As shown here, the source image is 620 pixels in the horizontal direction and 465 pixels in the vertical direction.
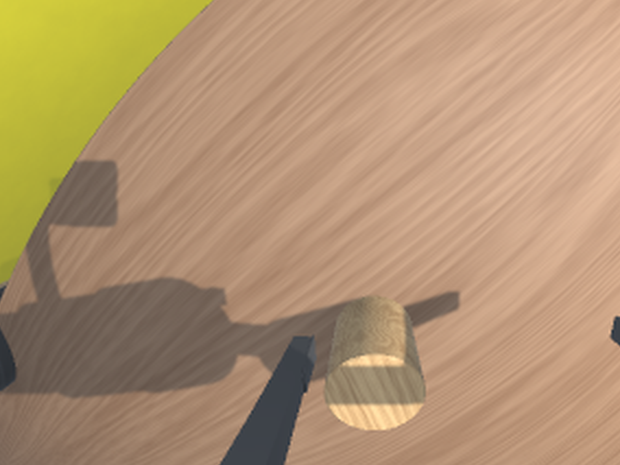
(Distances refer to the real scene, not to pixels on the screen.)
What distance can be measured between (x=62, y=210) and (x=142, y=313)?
0.088m

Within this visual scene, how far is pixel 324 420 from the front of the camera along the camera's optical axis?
0.715 ft

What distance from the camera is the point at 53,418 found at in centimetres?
27.9

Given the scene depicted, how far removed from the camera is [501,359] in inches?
7.49

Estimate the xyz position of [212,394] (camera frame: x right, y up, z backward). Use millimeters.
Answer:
(-67, -107, -227)

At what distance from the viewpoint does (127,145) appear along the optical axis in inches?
7.71

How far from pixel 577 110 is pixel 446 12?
88 mm

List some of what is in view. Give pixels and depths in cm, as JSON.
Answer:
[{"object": "cylinder", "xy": [374, 365], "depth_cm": 13.6}]

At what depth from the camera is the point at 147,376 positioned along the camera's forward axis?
234 mm

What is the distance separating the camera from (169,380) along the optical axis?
231 mm

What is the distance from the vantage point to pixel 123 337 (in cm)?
22.9

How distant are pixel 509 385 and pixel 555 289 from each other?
68 mm

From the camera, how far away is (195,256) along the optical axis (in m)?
0.204

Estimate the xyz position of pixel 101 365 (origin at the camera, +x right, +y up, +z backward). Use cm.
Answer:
(-16.0, -10.3, -24.1)
